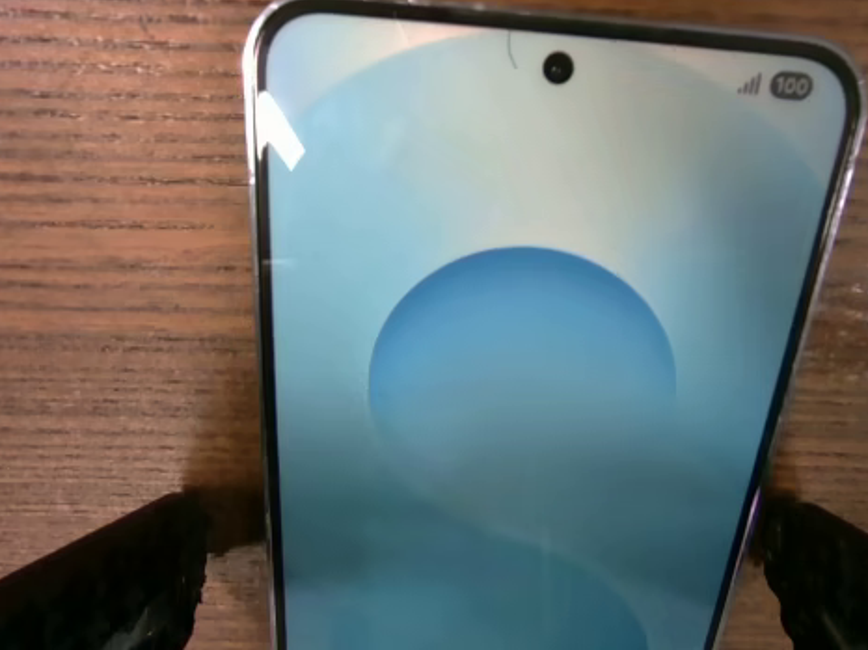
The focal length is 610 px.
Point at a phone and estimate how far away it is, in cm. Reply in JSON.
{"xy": [548, 181], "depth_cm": 7.5}
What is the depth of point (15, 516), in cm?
9.7
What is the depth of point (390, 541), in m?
0.093
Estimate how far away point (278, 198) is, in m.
0.076
